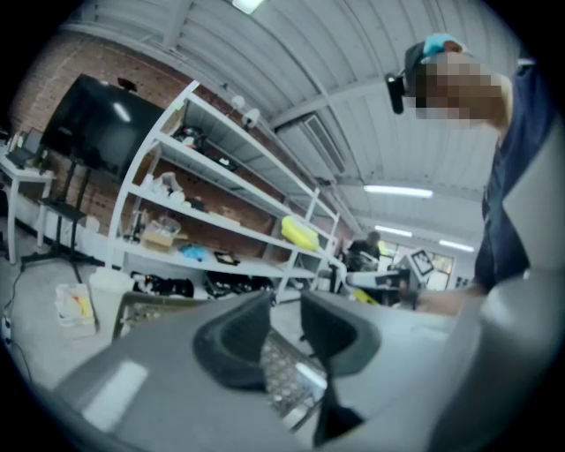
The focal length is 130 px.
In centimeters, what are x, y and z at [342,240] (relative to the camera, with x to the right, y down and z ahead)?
(215.5, 49.8, 466.2)

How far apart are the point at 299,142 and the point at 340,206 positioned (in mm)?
2256

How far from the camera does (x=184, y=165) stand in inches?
45.87

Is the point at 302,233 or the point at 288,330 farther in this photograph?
the point at 288,330

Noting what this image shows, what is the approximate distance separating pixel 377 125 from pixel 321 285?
108.10 inches

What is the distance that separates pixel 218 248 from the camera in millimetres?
1702

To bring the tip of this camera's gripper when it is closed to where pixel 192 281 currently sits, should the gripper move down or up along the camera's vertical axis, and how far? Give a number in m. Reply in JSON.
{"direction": "down", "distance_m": 0.563}

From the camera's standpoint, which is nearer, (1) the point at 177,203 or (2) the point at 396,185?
(1) the point at 177,203

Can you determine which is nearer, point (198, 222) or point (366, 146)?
point (198, 222)

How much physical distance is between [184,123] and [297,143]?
152.3 cm

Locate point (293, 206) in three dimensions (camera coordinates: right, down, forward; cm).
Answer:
(17.6, -40.8, 255.6)

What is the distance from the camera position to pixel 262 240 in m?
2.183

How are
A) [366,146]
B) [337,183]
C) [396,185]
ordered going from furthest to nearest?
[337,183] → [396,185] → [366,146]

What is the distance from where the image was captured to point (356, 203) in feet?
12.094

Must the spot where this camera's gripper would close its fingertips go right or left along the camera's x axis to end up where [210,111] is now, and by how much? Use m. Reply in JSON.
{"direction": "left", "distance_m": 0.598}

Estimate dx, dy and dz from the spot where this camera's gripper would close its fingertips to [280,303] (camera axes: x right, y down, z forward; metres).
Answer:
(-0.077, 1.206, 1.912)

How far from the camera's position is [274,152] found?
1.997m

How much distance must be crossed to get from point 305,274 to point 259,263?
88.9 centimetres

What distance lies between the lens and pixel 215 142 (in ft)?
4.284

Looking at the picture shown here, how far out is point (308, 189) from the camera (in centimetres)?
178.9

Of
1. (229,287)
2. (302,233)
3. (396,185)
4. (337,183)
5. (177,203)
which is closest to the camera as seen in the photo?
(302,233)

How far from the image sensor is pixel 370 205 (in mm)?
3405

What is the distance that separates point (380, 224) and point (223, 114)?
515.2 centimetres

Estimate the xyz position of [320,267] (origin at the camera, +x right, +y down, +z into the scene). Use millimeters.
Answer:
(719, 792, 2521)

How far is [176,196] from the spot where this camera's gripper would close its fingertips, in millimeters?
1149

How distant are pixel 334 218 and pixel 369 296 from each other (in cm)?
241.2

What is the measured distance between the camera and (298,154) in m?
2.102
